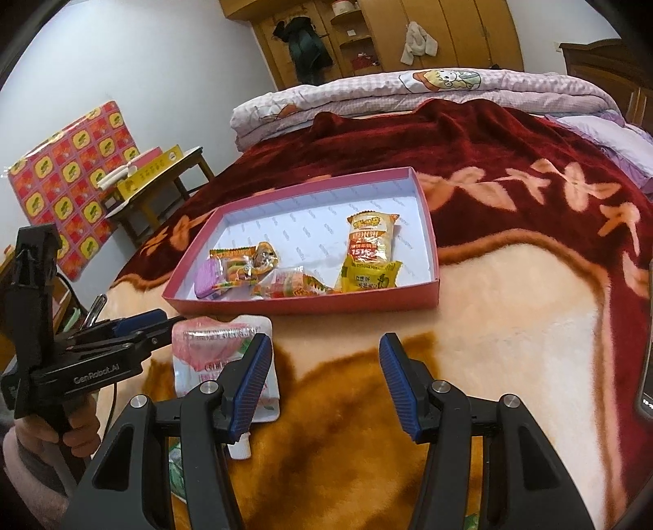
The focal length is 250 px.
1. How far from the camera would you say the spot at column 309, row 149 is?
56.4 centimeters.
2. How far does the spot at column 309, row 149 sit from the spot at column 435, row 92?
62.2 centimeters.
3. Guess how far the spot at column 540, row 255 is from the lens.
17.1 centimeters.
